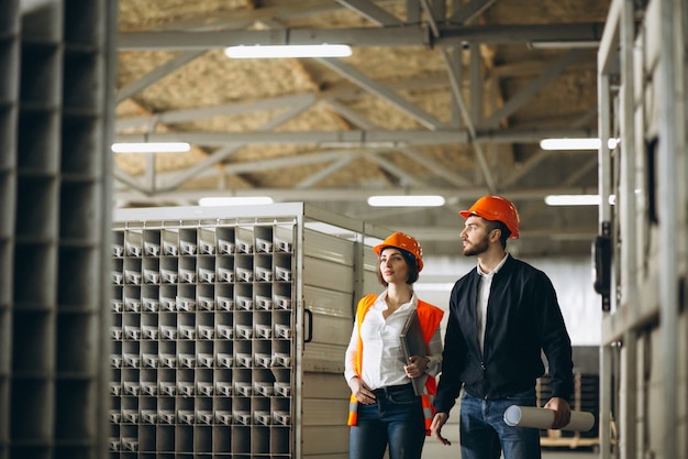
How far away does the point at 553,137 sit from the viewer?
17750 mm

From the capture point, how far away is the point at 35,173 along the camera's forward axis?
16.9ft

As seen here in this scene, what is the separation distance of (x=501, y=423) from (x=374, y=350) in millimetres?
1419

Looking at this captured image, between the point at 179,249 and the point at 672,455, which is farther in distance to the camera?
the point at 179,249

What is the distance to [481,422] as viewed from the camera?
6586 mm

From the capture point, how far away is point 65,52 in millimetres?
5293

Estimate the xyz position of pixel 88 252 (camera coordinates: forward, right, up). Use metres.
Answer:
(5.22, -1.22, -0.11)

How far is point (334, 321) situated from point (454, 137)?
844cm

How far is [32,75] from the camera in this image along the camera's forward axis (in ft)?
17.3

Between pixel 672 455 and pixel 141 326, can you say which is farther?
pixel 141 326

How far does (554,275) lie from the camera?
2709 centimetres

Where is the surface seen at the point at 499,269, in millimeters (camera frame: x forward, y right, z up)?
(6750, 963, -245)

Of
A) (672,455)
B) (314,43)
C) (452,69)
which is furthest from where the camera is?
(452,69)

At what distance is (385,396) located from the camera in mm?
7457

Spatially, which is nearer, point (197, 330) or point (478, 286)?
point (478, 286)

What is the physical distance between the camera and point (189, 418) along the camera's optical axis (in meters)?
9.28

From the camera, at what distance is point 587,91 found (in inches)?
870

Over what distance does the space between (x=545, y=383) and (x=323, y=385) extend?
11514 mm

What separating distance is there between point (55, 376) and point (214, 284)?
4182mm

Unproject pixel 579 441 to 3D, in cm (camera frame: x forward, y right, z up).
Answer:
(1894, 409, -368)

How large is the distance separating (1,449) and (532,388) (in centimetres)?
313

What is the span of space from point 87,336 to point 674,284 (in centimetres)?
273

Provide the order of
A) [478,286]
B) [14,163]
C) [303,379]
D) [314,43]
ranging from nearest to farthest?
[14,163] → [478,286] → [303,379] → [314,43]
